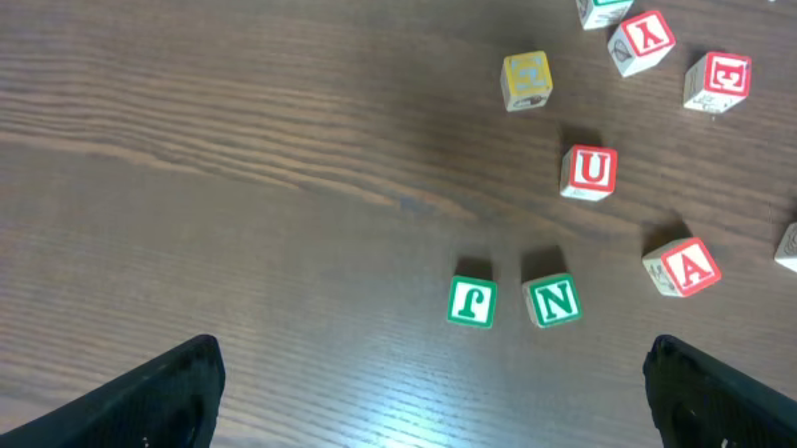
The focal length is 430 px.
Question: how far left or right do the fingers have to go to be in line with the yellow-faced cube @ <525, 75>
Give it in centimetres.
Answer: Something like 6.9 cm right.

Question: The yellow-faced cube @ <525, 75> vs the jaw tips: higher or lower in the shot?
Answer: The yellow-faced cube @ <525, 75> is higher in the shot.

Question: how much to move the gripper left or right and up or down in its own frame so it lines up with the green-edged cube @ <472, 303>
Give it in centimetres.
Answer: You'd move 2.9 cm right and 11.0 cm down.

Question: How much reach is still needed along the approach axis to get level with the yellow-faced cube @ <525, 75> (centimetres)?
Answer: 25.1 cm or so.

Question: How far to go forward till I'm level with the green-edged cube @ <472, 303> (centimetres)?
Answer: The green-edged cube @ <472, 303> is 15.9 cm ahead.

